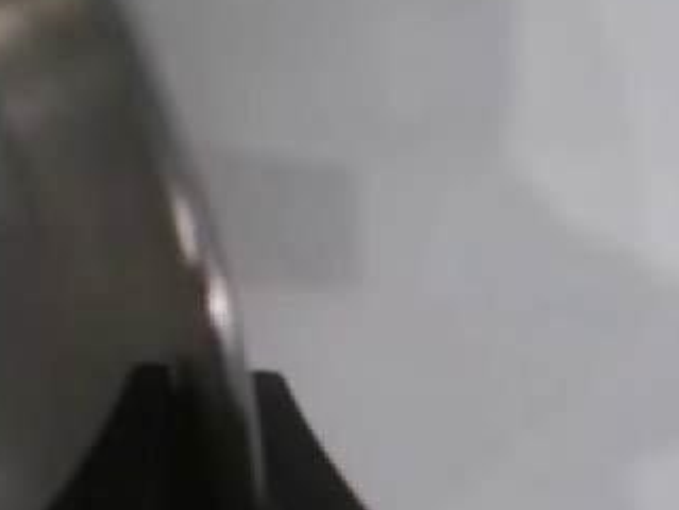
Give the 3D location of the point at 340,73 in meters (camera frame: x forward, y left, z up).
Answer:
(0.170, 0.000, 0.028)

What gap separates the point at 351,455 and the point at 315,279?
0.103 ft

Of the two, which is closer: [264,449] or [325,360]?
[264,449]

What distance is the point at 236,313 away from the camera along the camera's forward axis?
0.584ft

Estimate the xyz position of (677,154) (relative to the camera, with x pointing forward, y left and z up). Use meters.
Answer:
(0.174, -0.051, 0.016)

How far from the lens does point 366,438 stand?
0.19 metres

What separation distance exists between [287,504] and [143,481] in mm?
13

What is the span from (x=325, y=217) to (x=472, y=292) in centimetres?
2.6

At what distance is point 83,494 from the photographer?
0.310 ft

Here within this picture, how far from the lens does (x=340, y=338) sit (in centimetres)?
18.2

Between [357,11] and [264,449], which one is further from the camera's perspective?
[357,11]

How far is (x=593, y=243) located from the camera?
0.18 m

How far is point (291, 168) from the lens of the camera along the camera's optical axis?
17.4cm

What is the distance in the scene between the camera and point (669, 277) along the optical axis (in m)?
0.18

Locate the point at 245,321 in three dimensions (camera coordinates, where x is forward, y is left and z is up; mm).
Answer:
(180, 16, -11)

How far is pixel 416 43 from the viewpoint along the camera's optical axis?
16.9 cm

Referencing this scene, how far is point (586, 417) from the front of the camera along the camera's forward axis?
0.609ft

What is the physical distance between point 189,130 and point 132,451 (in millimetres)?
80

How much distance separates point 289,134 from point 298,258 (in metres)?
0.02

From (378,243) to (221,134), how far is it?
0.03m
